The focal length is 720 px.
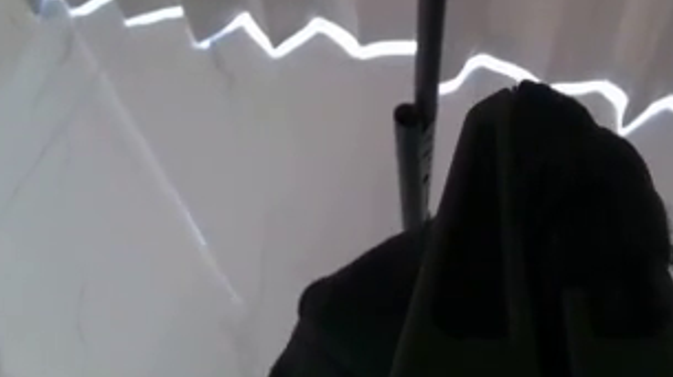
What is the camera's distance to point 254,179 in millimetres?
1450

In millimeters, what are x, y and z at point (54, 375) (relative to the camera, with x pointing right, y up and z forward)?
(-465, -314, 1330)

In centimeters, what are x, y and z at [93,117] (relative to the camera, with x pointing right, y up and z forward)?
(-48.1, 14.6, 154.5)

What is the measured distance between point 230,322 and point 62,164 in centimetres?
48.2

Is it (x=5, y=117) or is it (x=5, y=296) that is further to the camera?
(x=5, y=117)

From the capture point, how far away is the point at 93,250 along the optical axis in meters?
1.424

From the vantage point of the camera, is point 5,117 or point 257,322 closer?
point 257,322

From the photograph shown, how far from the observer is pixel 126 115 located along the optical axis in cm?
153.9

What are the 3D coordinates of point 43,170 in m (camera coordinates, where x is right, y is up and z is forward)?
(-0.559, 0.037, 1.506)

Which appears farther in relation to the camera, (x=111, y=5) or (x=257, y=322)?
(x=111, y=5)

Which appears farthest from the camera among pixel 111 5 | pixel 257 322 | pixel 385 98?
pixel 111 5

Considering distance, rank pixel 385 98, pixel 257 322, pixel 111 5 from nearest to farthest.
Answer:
pixel 257 322 → pixel 385 98 → pixel 111 5

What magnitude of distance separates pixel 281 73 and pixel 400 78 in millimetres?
251

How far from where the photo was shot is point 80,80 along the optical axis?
1.586 m

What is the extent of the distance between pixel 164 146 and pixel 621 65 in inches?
35.93

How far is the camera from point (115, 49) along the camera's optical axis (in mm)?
1608

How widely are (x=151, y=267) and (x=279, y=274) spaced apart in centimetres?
23.3

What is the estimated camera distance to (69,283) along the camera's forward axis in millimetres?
1401

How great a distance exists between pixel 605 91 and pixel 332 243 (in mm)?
622

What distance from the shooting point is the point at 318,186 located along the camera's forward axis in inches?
56.20

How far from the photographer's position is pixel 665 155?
136.5cm

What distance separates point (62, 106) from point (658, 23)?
1182 mm

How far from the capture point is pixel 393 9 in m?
1.371
